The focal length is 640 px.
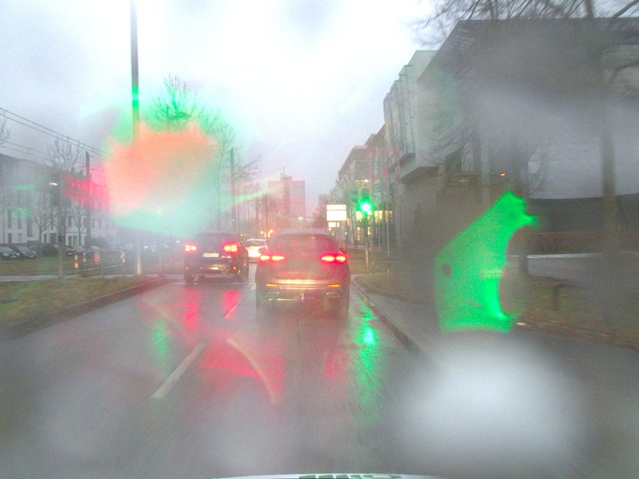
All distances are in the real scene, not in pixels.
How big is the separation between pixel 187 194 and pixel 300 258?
22.6 metres

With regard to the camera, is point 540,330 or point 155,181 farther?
point 155,181

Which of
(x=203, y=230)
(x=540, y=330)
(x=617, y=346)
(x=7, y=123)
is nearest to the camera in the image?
(x=617, y=346)

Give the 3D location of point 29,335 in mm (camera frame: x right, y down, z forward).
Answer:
(-4434, 1393, 9857)

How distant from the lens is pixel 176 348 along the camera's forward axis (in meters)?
8.67

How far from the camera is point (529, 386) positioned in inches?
254

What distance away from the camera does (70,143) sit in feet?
152

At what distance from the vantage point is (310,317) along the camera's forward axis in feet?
38.7

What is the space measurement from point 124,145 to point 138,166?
2.56 feet

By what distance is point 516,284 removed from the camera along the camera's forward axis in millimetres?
15952

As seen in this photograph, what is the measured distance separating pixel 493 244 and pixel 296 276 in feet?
106

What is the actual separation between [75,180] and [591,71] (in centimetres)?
4121

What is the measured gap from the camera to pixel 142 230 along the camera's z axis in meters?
21.3

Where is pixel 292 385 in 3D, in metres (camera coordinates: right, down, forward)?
(-0.49, 2.52, 11.71)

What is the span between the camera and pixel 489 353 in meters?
8.08

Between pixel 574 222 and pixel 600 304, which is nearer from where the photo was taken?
pixel 600 304

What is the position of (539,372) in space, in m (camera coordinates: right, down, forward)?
(2.36, 1.36, 6.92)

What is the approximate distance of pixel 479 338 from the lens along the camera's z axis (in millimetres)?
9307

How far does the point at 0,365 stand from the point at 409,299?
8935 mm

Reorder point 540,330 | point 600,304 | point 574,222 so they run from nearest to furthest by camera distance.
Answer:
point 540,330, point 600,304, point 574,222

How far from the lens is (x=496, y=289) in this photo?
15214 mm

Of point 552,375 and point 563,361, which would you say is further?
point 563,361

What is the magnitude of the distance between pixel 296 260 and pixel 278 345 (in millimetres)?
1497
